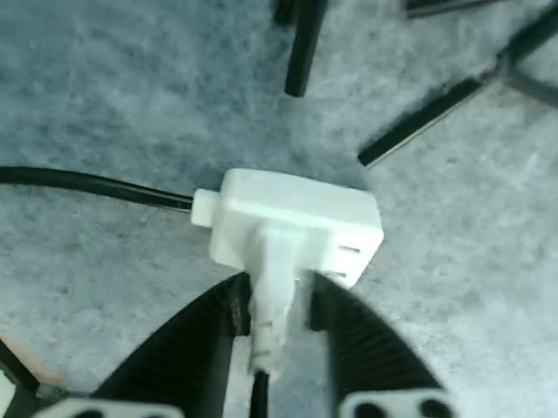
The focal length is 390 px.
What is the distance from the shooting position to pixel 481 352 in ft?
0.61

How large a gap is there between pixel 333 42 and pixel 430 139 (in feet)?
0.13

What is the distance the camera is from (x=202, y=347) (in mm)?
93

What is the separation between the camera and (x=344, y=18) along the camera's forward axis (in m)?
0.09

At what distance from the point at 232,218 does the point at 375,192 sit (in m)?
0.04

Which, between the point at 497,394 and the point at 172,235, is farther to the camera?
the point at 497,394

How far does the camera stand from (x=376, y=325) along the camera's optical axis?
0.10m

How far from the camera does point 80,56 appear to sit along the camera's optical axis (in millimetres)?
92

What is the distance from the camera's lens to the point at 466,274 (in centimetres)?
14.8

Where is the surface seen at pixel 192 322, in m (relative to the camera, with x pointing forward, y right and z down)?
(0.100, -0.024, 0.029)

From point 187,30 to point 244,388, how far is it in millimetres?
176

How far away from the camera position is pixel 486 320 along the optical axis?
0.555ft

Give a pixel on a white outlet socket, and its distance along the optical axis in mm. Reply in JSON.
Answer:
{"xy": [292, 225], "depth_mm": 116}

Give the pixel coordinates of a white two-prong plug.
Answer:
(268,300)

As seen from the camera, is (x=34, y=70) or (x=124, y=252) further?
(x=124, y=252)

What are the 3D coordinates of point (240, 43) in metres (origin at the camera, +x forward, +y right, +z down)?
(0.091, -0.011, -0.039)

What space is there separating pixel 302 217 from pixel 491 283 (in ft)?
0.28

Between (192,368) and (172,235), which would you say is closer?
(192,368)

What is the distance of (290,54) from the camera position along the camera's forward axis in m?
0.09
